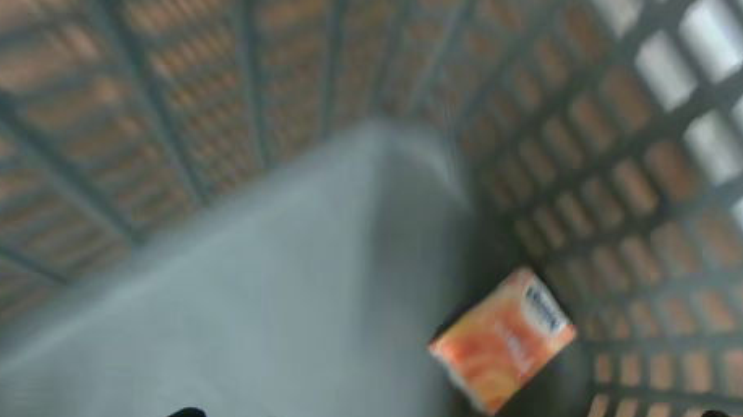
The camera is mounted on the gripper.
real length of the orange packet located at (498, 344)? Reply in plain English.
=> close to 7.8 centimeters
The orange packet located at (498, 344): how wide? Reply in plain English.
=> Somewhere near 5.1 centimeters.
